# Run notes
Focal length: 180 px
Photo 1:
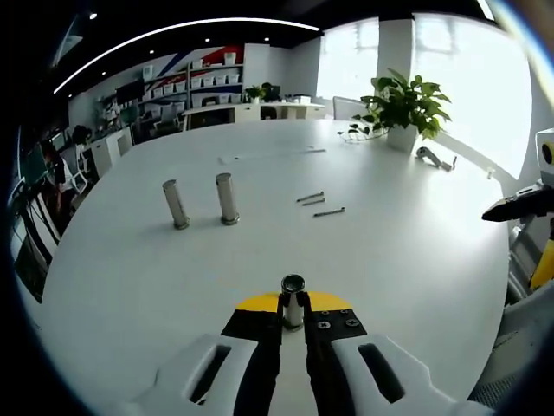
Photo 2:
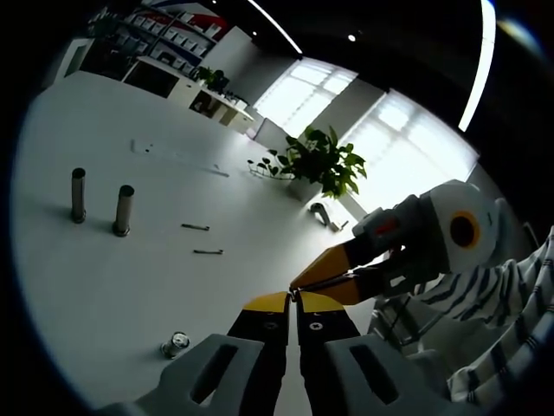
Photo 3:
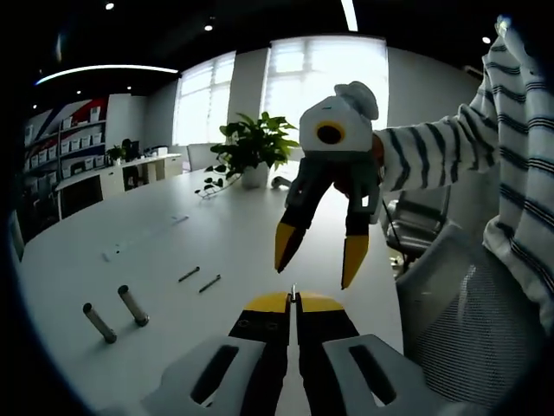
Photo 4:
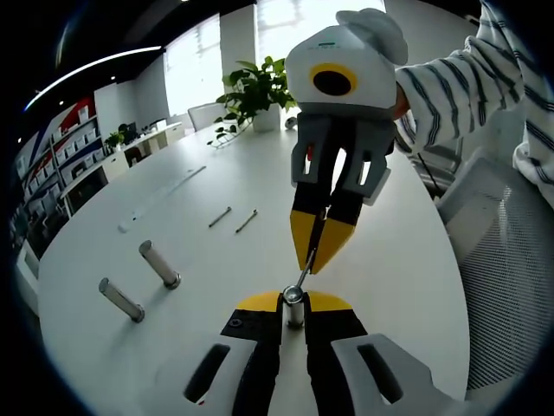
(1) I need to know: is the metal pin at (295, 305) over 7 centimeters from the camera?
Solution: yes
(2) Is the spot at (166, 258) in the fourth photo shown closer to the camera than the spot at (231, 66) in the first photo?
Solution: yes
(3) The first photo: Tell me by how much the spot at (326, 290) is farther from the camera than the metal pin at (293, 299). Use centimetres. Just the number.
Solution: 6.1
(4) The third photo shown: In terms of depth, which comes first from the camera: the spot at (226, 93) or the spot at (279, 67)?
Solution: spot at (279, 67)
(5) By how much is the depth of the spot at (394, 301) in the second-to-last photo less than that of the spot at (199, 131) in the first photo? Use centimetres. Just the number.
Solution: 47.3
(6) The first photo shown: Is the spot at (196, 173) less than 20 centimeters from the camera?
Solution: no
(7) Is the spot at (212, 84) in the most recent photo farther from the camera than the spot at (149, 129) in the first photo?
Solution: no
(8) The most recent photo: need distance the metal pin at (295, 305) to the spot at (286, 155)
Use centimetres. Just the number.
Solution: 43.3
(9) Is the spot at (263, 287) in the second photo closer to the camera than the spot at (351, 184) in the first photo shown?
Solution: yes
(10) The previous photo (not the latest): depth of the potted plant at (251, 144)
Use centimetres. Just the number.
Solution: 75.0
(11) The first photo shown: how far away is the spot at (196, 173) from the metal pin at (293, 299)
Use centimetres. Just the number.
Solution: 34.9
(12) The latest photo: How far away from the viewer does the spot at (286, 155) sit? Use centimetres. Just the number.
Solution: 48.8
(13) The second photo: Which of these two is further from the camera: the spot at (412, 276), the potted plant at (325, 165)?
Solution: potted plant at (325, 165)
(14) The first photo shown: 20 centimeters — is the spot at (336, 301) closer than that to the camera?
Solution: yes
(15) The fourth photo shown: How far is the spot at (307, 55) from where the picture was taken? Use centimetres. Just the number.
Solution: 7.8
